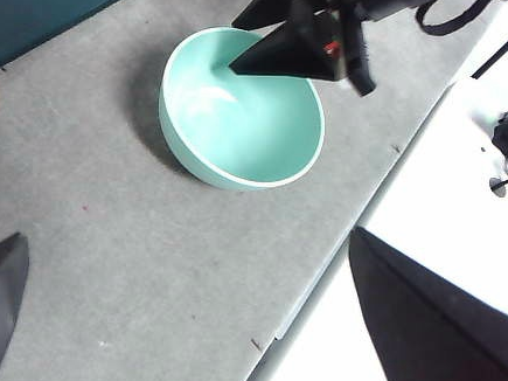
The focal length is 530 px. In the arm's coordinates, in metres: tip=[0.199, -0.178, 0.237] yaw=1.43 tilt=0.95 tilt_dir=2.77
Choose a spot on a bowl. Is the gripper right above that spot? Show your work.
Bowl: pixel (245, 133)
Where the gripper would land: (75, 363)
Offset right in the picture ~ 0.110 m
Offset up in the picture ~ 0.164 m
Picture right, in the arm's axes = (cos(yaw), sin(yaw)) = (cos(1.43), sin(1.43)) = (0.140, 0.990)
Picture up, in the arm's axes = (-sin(yaw), cos(yaw)) = (-0.990, 0.140)
Move = offset right * picture right + offset up * picture up = 0.110 * (0.140, 0.990) + 0.164 * (-0.990, 0.140) = (-0.147, 0.132) m
New position = tip + move = (0.199, -0.178) + (-0.147, 0.132) = (0.052, -0.046) m
Length of the move = sqrt((-0.147)**2 + 0.132**2) = 0.198 m
Lined up (within 0.02 m)? 0.198 >= 0.02, so no
